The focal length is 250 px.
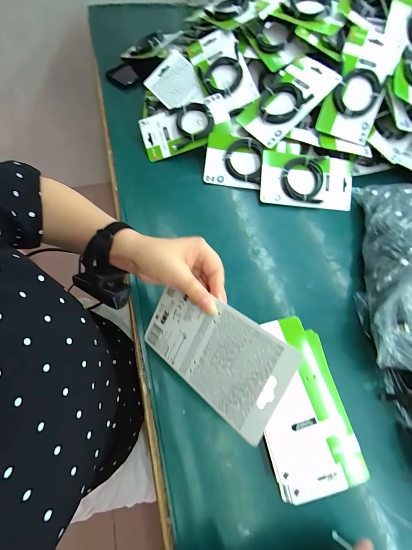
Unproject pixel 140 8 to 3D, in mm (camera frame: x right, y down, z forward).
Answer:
(-220, -888, 832)

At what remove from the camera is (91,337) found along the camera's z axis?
0.274m

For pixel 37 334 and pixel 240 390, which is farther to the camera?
pixel 240 390

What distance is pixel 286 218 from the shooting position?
1.531 ft

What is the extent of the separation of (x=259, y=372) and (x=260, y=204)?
13.17 inches

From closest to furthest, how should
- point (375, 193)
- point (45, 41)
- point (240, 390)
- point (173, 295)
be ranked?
point (240, 390) < point (173, 295) < point (375, 193) < point (45, 41)

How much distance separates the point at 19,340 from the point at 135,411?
275 mm

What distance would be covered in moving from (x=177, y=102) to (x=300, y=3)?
1.044 feet

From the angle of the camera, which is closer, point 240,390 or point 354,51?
point 240,390

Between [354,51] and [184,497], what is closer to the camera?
[184,497]

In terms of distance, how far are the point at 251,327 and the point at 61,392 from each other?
0.185m

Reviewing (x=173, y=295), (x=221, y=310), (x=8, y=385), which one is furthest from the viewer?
(x=173, y=295)

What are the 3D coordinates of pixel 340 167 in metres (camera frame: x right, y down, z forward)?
(0.265, -0.211, 0.490)

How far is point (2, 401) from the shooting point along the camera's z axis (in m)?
0.179

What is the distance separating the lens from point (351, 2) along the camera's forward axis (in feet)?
1.665

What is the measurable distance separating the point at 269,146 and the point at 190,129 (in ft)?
0.528

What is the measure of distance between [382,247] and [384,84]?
32.2 centimetres

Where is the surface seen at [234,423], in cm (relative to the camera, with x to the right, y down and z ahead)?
(2.8, 14.5, 24.4)

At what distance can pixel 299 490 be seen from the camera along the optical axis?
11.14 inches

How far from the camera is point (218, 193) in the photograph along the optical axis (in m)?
0.483

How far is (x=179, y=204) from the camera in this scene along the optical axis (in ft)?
1.553

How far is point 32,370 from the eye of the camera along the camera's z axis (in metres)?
0.205

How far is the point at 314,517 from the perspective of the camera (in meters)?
0.284
